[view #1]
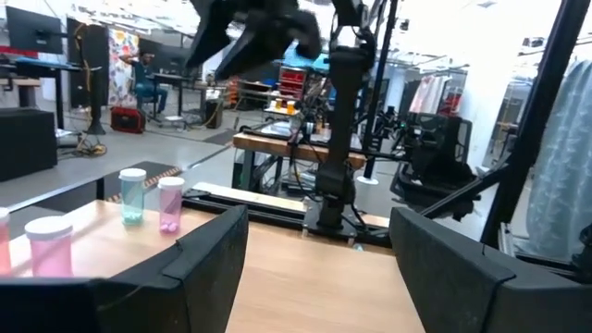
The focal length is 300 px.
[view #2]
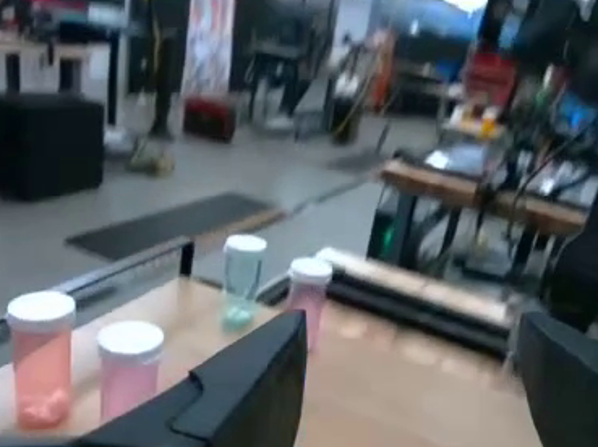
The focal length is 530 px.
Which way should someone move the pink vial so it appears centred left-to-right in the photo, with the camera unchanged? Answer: right
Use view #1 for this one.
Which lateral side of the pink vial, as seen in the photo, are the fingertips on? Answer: right
